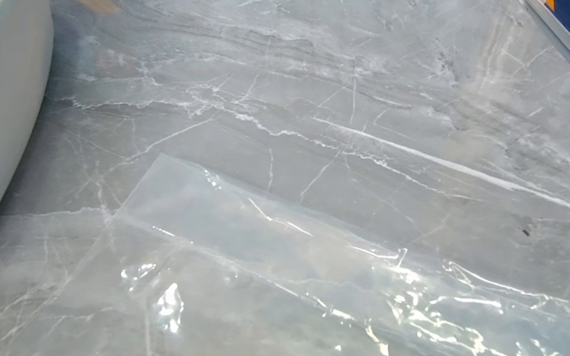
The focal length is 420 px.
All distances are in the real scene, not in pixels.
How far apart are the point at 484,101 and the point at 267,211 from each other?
16.1cm

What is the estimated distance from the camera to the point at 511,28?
314 mm

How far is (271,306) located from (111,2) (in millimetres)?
284

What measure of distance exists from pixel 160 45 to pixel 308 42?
0.105m

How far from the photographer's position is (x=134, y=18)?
0.335 metres

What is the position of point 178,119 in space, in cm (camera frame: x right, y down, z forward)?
(-6.2, -3.3, 25.8)

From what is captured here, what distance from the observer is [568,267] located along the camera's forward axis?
7.31 inches

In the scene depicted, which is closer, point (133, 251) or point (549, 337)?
point (549, 337)

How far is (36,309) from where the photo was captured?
0.193 metres

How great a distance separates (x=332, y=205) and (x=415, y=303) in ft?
0.204

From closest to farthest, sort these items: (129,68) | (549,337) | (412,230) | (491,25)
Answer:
(549,337)
(412,230)
(129,68)
(491,25)

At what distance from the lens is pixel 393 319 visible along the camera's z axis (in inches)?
6.99

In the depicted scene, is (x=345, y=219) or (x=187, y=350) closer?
(x=187, y=350)

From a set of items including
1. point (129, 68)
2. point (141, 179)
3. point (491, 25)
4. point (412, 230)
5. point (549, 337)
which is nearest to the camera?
point (549, 337)

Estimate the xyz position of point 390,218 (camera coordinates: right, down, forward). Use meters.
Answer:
(0.055, 0.019, 0.209)

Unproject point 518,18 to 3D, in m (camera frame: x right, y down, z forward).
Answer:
(0.193, -0.122, 0.322)

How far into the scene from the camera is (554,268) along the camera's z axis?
0.186 meters

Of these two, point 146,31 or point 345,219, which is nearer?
point 345,219

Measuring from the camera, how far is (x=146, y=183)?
0.230 metres

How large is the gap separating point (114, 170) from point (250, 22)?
0.505 feet

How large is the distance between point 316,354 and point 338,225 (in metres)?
0.060

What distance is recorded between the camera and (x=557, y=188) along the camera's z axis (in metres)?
0.215

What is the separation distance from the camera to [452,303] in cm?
18.0
